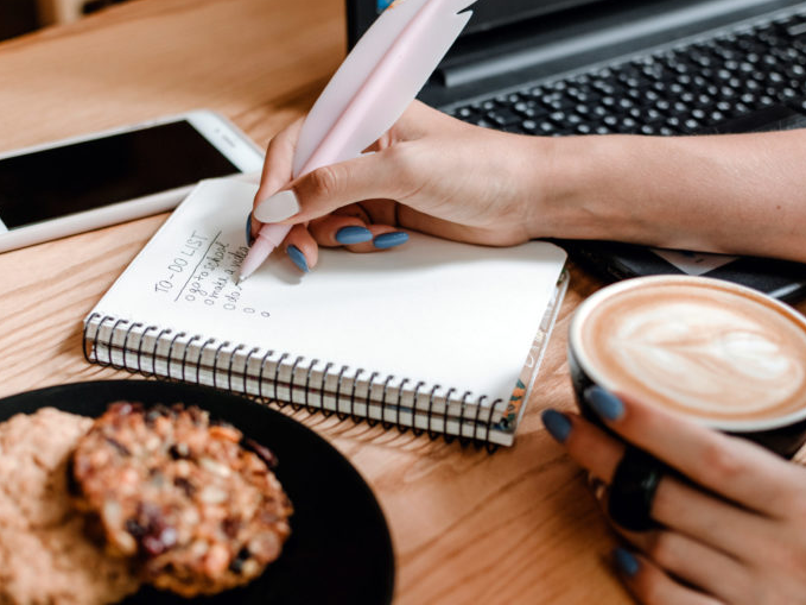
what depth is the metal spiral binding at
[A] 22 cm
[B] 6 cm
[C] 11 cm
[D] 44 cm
D
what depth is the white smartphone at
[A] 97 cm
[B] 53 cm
B
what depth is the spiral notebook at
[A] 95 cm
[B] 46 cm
B
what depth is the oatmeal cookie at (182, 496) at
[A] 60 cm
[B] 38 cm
B
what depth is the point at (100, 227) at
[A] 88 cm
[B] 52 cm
B
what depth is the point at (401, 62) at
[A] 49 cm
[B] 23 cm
A
